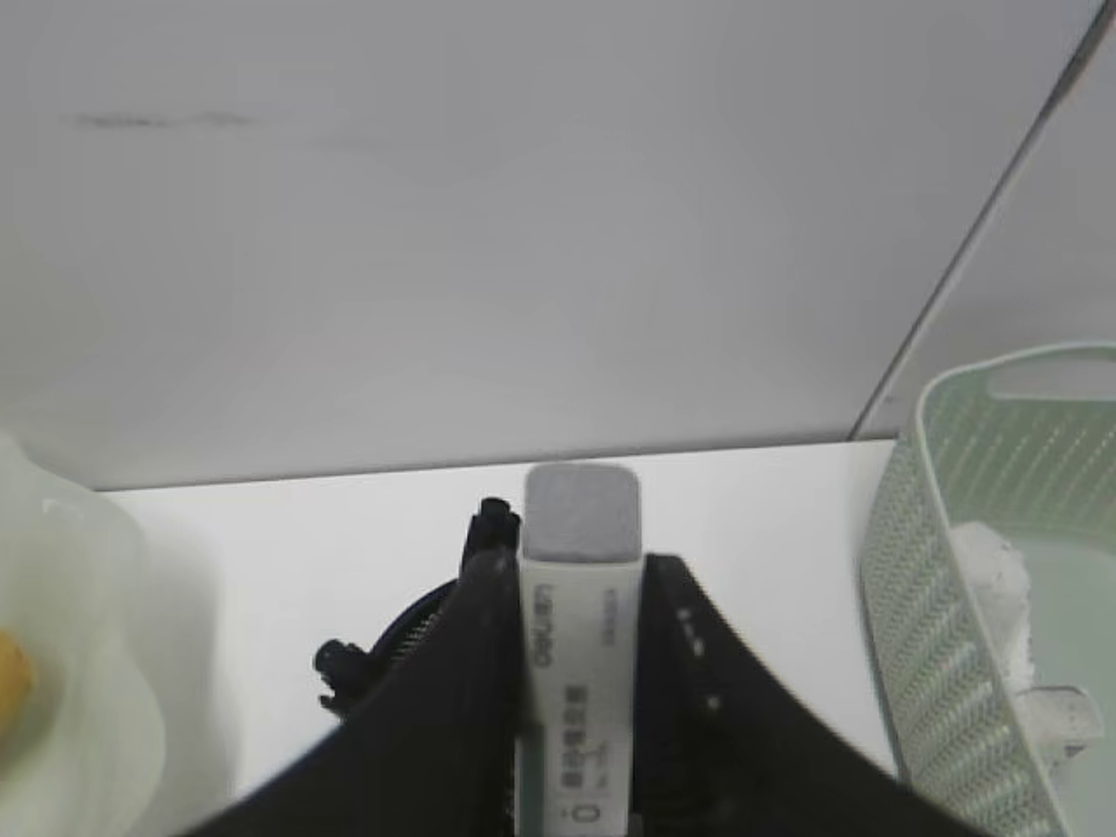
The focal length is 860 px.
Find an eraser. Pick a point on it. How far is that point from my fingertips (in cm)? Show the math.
Where the fingertips would meet: at (578, 642), depth: about 12.0 cm
Eraser: at (579, 654), depth: about 9.8 cm
Forward = object depth - fingertip depth = 9.8 - 12.0 = -2.2 cm
Right of the fingertips: about 0.0 cm
Down from the fingertips: about -0.5 cm
Straight-line distance = sqrt(forward^2 + right^2 + down^2) = sqrt((-2.2)^2 + 0.0^2 + (-0.5)^2) = 2.3 cm
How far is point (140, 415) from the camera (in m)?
0.305
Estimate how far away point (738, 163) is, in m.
0.258
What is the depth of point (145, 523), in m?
0.327
